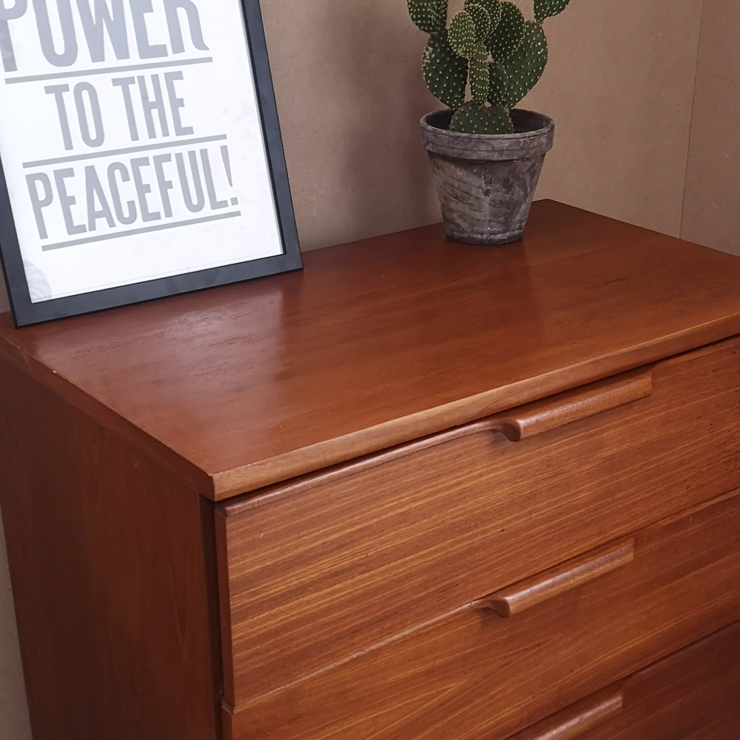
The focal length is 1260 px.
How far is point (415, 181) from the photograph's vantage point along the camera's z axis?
166 centimetres

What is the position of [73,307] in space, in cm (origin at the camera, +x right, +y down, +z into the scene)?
(-29, -6, 129)

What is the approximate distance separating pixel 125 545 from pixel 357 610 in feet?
0.71

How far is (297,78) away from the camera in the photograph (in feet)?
4.97

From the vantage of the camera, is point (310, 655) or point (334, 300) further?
point (334, 300)

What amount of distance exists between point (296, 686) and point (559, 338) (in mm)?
421

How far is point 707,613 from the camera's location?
1.48m

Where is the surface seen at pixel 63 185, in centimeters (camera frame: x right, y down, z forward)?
(-30, -18, 130)

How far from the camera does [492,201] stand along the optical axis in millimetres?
1482

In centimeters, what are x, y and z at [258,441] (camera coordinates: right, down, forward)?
(-9, 6, 102)

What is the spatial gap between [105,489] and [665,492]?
59 centimetres

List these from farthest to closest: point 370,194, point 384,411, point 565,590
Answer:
point 370,194
point 565,590
point 384,411

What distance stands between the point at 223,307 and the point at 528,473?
0.37 m

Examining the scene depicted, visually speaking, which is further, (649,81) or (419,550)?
(649,81)

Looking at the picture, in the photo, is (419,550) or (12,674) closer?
(419,550)

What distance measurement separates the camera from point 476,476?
1151 millimetres

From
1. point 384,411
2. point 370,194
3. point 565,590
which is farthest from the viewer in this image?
point 370,194

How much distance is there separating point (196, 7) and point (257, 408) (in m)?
0.51

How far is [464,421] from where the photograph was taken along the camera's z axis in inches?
43.9

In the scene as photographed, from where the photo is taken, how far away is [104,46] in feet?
4.33

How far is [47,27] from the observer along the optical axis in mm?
1278

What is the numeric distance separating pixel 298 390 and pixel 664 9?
1023 mm

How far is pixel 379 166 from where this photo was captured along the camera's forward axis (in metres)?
1.62
